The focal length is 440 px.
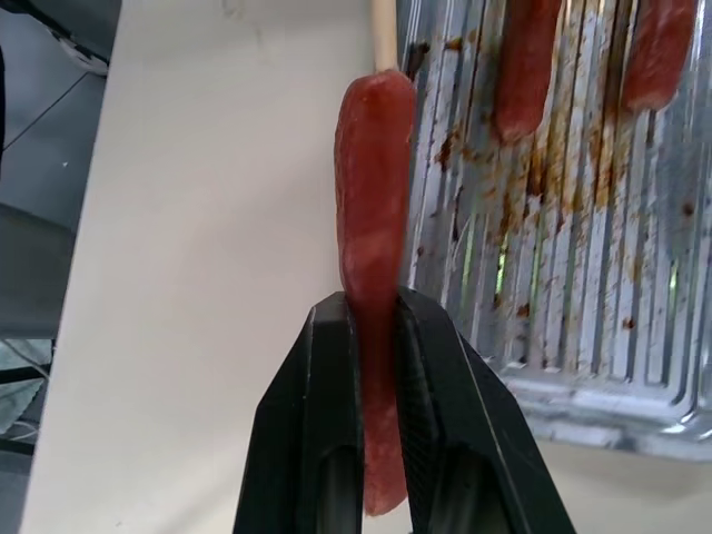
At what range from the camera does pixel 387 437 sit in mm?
93

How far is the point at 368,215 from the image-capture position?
84 millimetres

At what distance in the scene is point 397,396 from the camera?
85 mm

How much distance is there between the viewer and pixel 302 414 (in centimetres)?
6.2

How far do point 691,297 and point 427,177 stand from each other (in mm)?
107

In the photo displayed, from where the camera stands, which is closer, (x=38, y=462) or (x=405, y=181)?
(x=405, y=181)

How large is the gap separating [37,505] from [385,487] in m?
0.131

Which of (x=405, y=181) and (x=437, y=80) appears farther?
(x=437, y=80)

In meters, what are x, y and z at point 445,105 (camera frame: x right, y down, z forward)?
(0.036, -0.062, 0.168)

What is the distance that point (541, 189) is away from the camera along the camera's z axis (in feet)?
0.544

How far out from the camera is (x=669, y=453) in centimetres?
16.3

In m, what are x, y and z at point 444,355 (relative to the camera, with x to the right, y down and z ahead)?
(0.015, 0.014, 0.069)

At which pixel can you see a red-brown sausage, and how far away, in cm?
(374,211), 8.4 cm

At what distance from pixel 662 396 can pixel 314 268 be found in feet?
0.450

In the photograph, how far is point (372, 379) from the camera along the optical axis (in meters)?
0.089

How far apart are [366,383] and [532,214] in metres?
0.110

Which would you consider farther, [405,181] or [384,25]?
[384,25]

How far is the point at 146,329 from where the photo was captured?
15.9 cm
